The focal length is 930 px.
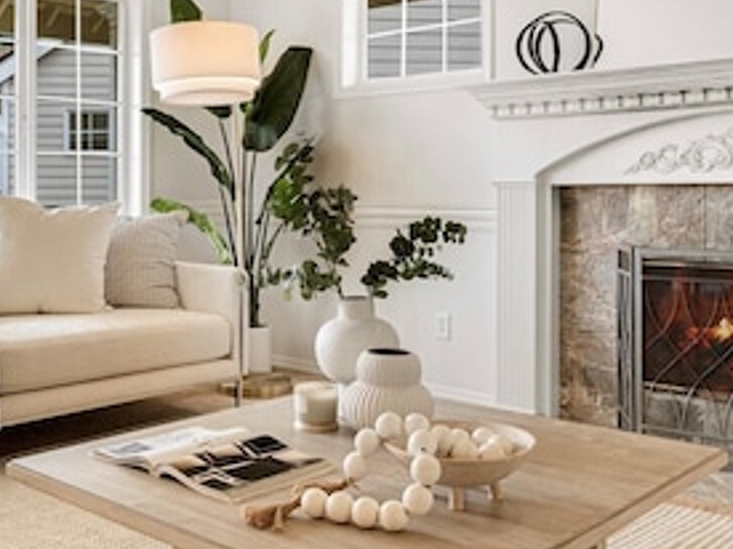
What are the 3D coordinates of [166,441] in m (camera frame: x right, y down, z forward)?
(-0.46, 0.38, 2.13)

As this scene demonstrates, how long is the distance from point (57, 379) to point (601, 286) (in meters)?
2.20

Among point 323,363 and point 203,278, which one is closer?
point 323,363

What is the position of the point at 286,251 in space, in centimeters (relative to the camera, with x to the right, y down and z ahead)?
(-45, -13, 515)

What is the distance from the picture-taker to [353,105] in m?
4.78

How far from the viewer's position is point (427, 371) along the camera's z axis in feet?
15.0

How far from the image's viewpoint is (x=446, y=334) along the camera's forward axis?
446cm

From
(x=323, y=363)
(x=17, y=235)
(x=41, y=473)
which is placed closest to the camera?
(x=41, y=473)

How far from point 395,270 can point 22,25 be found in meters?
2.24

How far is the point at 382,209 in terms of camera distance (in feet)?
15.3

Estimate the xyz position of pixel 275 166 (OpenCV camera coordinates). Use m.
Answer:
(-0.51, -0.61, 5.09)

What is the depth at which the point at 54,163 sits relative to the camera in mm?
4653

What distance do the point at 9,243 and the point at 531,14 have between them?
2.47m

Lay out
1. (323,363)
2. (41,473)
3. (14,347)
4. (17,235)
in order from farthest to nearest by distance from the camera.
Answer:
(17,235) > (14,347) > (323,363) > (41,473)

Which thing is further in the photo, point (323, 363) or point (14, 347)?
point (14, 347)

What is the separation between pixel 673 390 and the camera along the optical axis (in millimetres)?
3711

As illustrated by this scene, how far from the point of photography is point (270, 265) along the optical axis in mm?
5219

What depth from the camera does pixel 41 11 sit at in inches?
180

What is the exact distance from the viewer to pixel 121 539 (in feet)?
8.69

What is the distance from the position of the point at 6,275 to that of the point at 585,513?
2.85m

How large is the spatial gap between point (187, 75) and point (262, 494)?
4.56ft

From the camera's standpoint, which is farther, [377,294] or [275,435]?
[377,294]

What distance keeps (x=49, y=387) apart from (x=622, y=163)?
2.36 metres
